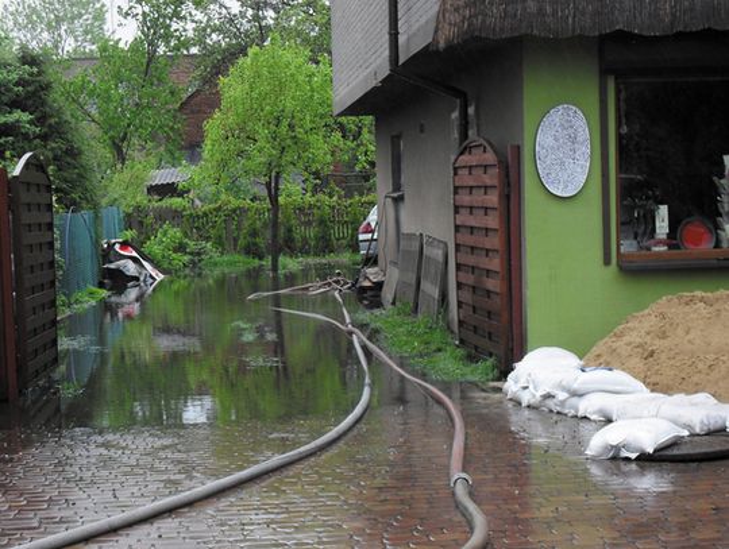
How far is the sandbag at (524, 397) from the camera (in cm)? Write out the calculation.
Endpoints: (509, 391), (536, 405)
Physical size ≈ 26.6 cm
Size in pixels = √((536 - 509)² + (405 - 391)²) = 30 px
Focal length ≈ 1180 px
Distance = focal length · physical size / size in pixels = 1180 · 26.6 / 30 = 1046.3 cm
